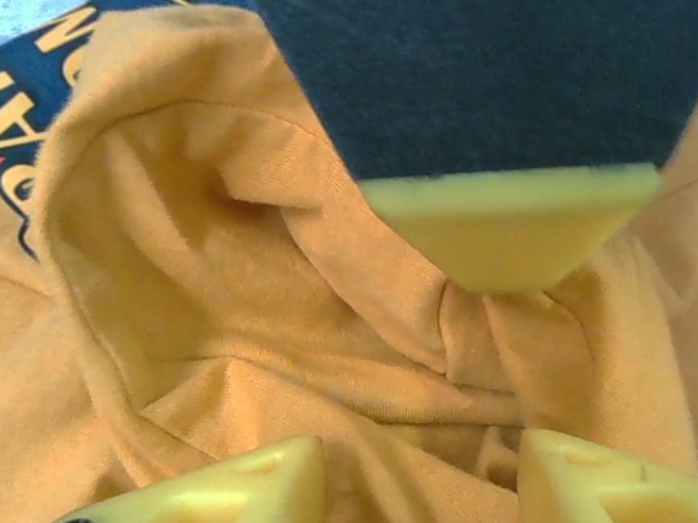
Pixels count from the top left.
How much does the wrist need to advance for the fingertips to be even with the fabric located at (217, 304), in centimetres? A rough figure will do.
4
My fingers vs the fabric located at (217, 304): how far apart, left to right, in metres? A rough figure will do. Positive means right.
-0.04
